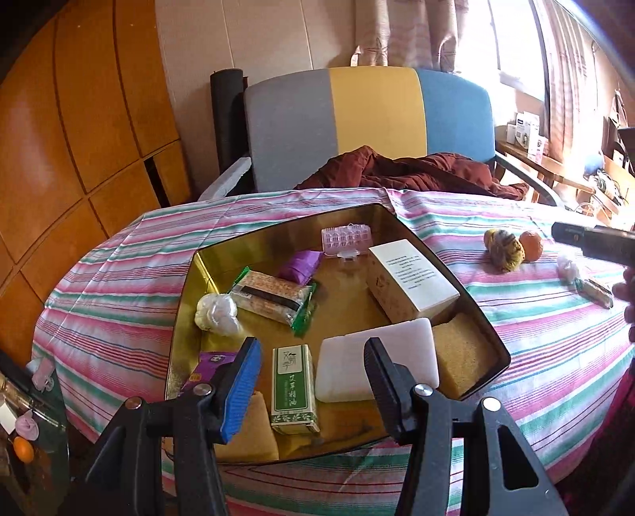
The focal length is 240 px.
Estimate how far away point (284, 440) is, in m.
0.168
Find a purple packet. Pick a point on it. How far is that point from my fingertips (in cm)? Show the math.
Where the fingertips would meet: at (311, 340), depth ≈ 13.1 cm
Purple packet: at (301, 267), depth ≈ 27.6 cm
Forward = object depth − fingertip depth = 27.6 − 13.1 = 14.5 cm
Right of the fingertips ≈ -1.2 cm
Down from the fingertips ≈ -4.5 cm
Straight-line distance = √(forward² + right² + down²) = √(14.5² + (-1.2)² + (-4.5)²) = 15.2 cm
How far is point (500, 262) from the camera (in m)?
0.264
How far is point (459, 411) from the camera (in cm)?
6.4
